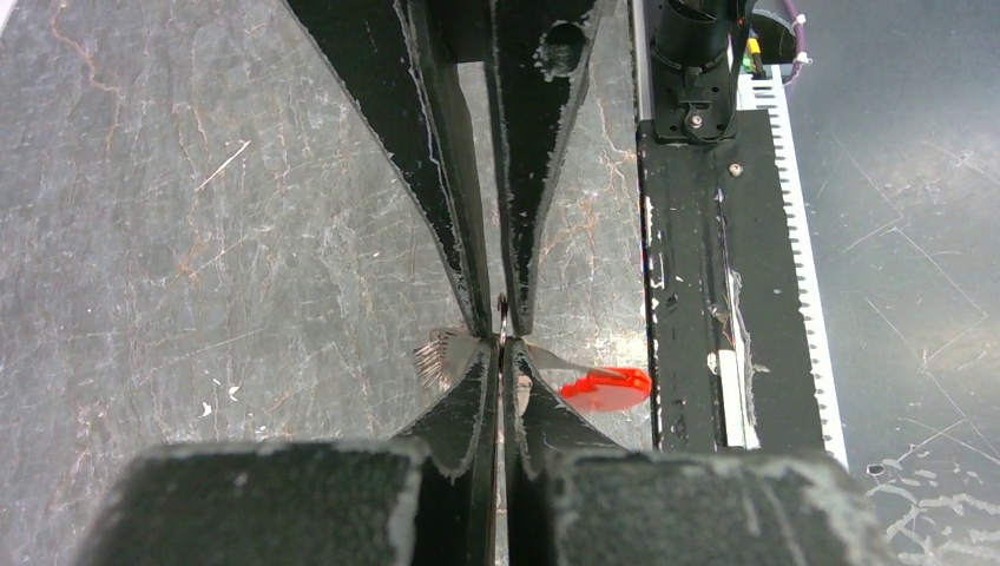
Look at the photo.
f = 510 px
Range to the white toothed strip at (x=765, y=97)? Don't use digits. Forty-five centimetres
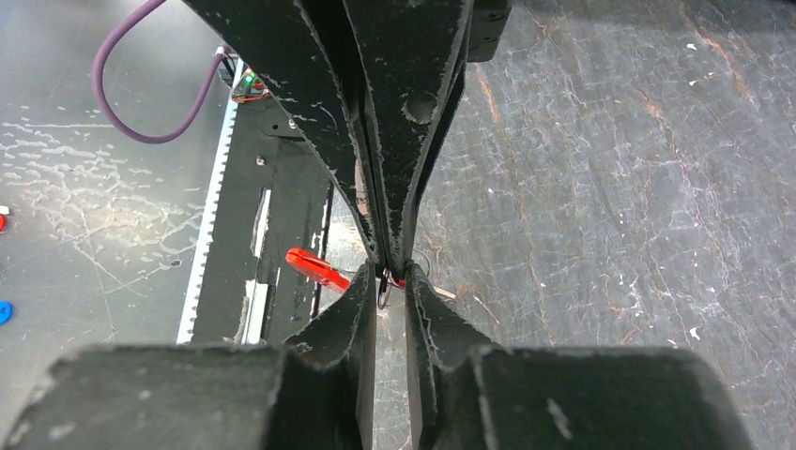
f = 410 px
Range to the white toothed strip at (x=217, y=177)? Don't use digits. Forty-three centimetres
